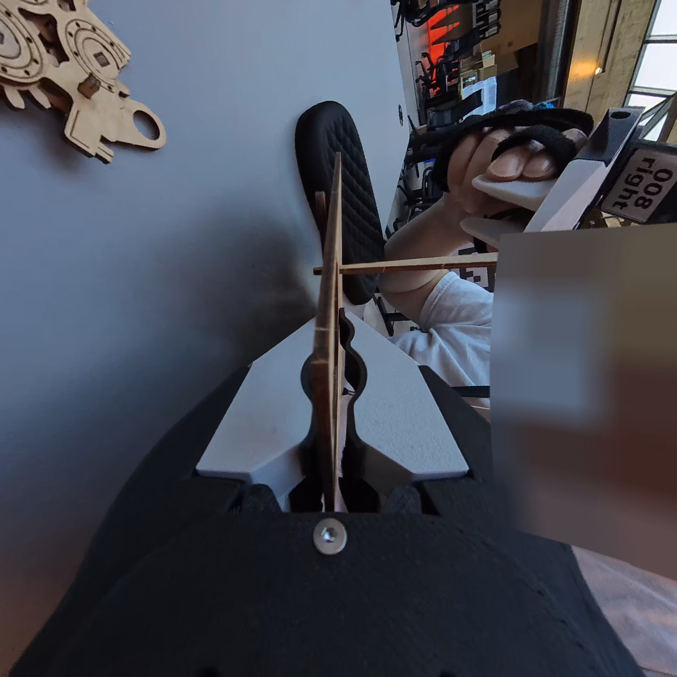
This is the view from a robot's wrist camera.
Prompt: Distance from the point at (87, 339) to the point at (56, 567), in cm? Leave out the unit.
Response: 7.3

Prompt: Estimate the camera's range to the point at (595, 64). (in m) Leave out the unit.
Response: 4.764

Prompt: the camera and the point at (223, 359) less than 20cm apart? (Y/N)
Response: Y

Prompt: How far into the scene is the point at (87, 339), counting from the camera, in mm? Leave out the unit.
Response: 99

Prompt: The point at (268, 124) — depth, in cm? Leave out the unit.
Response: 18.9

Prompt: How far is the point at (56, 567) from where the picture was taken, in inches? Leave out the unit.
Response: 3.6

